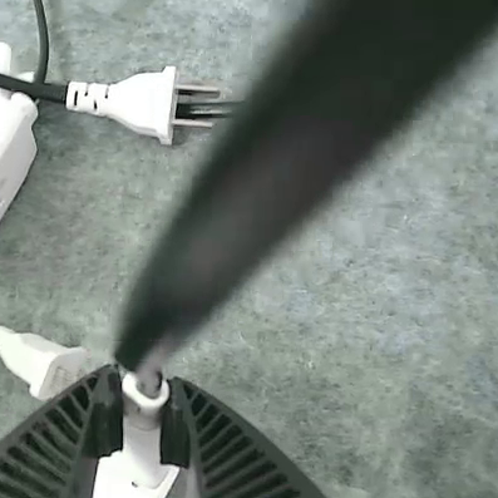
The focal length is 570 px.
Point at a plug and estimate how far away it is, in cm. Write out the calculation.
Pixel: (142, 100)
Edge pixels: (131, 129), (151, 72)
Apparent span = √((151 − 131)² + (129 − 72)²) = 60 px
Actual span ≈ 2.0 cm
Distance = focal length × actual span / apparent span = 570 × 2.0 / 60 = 19.0 cm
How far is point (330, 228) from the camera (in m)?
0.187
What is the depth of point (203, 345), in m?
0.183
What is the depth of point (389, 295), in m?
0.178
